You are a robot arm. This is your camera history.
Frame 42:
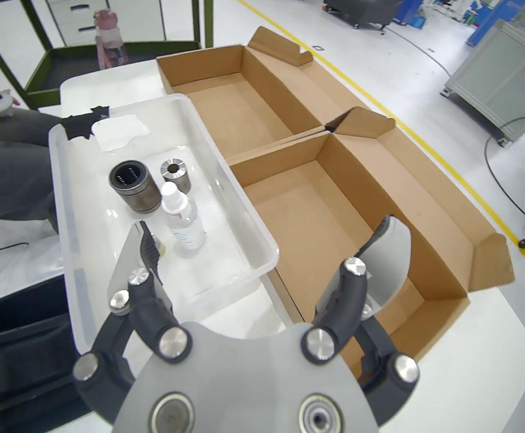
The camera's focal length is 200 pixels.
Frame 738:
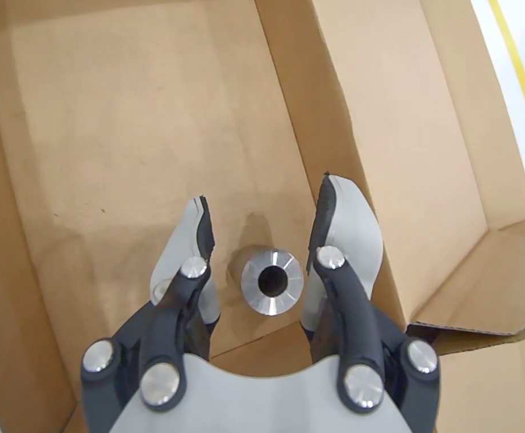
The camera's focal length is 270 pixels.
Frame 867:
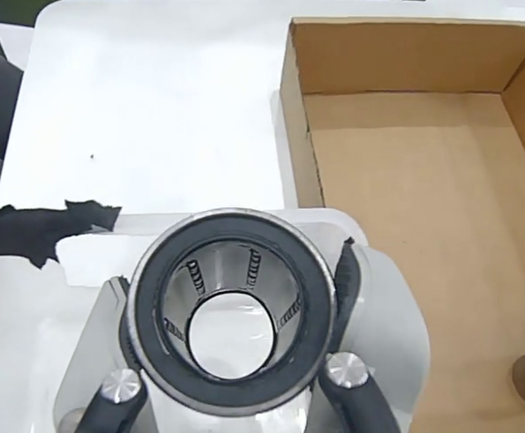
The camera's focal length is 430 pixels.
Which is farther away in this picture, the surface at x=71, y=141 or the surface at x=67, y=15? the surface at x=67, y=15
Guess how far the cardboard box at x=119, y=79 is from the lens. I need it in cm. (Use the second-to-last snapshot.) 19 centimetres
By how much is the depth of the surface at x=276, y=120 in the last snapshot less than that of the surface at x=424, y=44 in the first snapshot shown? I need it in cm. 264 centimetres
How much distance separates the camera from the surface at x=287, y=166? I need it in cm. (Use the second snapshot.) 22 centimetres
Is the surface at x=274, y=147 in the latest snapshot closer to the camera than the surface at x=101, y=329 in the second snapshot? nope
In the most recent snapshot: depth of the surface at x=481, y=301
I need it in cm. 29 centimetres
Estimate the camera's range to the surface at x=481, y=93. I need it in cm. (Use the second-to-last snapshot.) 27 centimetres
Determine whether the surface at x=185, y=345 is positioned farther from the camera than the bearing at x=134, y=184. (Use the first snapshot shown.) nope
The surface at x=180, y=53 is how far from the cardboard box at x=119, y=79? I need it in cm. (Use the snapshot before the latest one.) 5 centimetres
